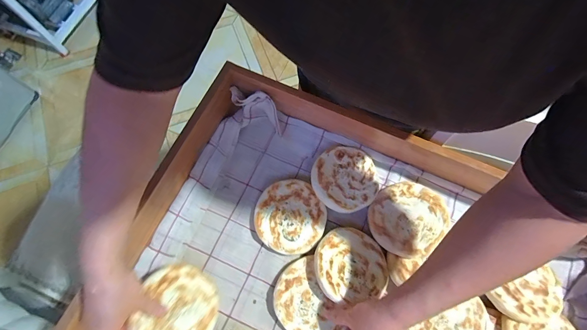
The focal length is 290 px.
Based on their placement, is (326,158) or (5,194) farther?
(5,194)

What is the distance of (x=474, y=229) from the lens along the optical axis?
320 millimetres

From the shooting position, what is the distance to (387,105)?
0.276 metres

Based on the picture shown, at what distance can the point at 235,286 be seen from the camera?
0.483 metres

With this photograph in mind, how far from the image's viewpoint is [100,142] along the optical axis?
1.045ft

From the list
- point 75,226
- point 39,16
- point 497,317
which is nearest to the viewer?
point 497,317

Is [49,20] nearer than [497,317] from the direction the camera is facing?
No

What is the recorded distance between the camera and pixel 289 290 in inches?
18.15

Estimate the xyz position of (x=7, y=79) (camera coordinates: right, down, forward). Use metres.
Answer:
(-1.250, -0.372, 1.264)

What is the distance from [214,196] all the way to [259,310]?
0.687 ft

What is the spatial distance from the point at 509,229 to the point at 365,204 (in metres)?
0.225

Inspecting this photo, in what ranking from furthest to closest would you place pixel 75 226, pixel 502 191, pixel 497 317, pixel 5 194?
pixel 5 194, pixel 75 226, pixel 497 317, pixel 502 191

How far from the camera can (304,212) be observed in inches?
19.75

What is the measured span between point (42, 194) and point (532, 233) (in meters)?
1.755

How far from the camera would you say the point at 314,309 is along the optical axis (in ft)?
1.496

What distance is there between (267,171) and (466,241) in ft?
1.116

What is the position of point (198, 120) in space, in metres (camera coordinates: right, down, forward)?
(-0.158, -0.075, 0.481)

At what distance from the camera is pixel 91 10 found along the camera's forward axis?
1615 millimetres

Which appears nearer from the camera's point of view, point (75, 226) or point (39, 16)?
point (75, 226)

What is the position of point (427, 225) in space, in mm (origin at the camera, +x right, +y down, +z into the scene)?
(217, 99, 471)

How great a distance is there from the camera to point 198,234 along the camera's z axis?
51.0 cm

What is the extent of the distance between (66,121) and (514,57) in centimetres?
181.1

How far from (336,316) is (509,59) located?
1.282 feet
